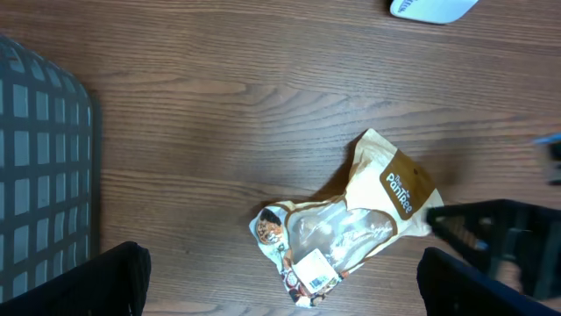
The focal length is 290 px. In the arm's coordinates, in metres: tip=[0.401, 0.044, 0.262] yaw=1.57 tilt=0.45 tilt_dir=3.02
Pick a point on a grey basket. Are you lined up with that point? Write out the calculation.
Grey basket: at (49, 110)
Where the gripper would land: (269, 183)
Error right in the picture: about -0.188 m
Error up in the picture: about 0.071 m
Picture right, in the arm's axes = (cos(yaw), sin(yaw)) = (cos(1.57), sin(1.57)) = (0.001, 1.000)
Picture up, in the arm's axes = (-sin(yaw), cos(yaw)) = (-1.000, 0.001)
Move = error right * picture right + error up * picture up = -0.188 * (0.001, 1.000) + 0.071 * (-1.000, 0.001) = (-0.071, -0.188) m
New position = tip + move = (0.401, 0.044) + (-0.071, -0.188) = (0.330, -0.144) m
Length of the move = sqrt((-0.071)^2 + (-0.188)^2) = 0.201 m
Lined up (within 0.02 m)? 0.201 >= 0.02, so no
